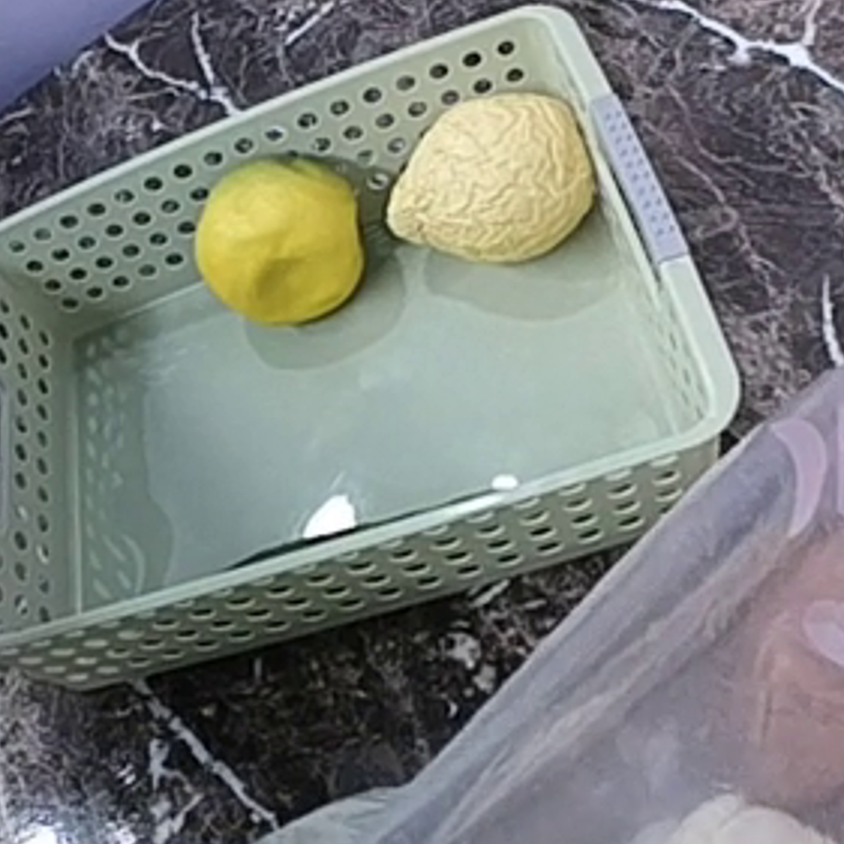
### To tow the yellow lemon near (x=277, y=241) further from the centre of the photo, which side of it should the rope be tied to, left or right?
left

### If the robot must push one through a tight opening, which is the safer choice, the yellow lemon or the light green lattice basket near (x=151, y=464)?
the yellow lemon

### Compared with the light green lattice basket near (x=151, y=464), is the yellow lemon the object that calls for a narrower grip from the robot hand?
yes

